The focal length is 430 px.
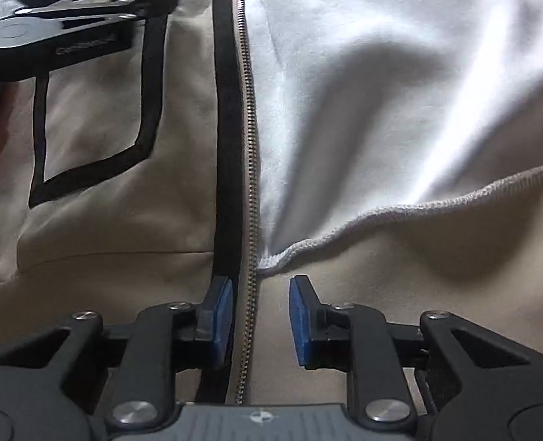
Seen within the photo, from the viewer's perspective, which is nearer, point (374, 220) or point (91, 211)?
point (374, 220)

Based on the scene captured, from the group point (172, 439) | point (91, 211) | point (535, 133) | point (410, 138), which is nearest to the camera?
point (172, 439)

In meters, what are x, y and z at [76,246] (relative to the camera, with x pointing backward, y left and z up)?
(-0.233, 0.113, -0.017)

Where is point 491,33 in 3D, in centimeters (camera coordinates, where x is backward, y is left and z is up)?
(-18.7, -11.5, 9.5)

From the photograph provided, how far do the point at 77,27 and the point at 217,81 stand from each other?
0.09m

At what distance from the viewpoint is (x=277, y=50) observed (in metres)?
0.23

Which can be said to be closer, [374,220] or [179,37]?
[374,220]

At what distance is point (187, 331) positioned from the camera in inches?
3.73

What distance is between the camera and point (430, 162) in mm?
184

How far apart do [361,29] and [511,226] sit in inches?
5.00

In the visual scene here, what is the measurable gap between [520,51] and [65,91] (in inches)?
11.47

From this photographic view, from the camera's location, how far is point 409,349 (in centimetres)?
9.0

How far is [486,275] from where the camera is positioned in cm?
16.7

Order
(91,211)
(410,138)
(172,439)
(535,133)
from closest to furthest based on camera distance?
(172,439) < (535,133) < (410,138) < (91,211)

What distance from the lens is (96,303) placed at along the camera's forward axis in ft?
0.73

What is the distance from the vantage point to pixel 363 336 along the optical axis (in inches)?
3.42

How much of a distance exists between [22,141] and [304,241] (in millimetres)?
228

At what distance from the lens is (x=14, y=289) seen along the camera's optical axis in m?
0.24

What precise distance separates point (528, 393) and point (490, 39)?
190 mm

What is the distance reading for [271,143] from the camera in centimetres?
21.5

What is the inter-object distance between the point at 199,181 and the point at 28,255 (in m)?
0.13

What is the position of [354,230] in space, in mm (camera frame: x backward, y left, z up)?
(-192, -37, -5)

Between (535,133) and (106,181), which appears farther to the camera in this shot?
(106,181)
